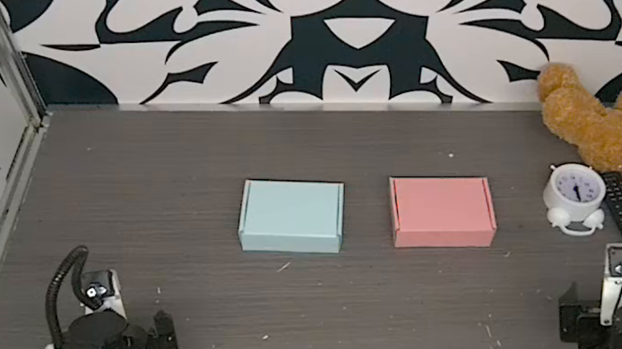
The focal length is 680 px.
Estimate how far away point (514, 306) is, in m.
0.994
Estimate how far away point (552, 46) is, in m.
1.209
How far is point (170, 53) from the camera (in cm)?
119.3
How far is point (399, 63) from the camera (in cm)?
122.2
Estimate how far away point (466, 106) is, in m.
1.286
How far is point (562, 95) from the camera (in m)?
1.052
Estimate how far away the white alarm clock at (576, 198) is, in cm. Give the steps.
Endpoints: (576, 161), (576, 236)
Actual size ≈ 12.6 cm
Size in pixels = 236 - 161 = 75 px
Depth = focal length × actual size / size in pixels = 680 × 12.6 / 75 = 114.2 cm
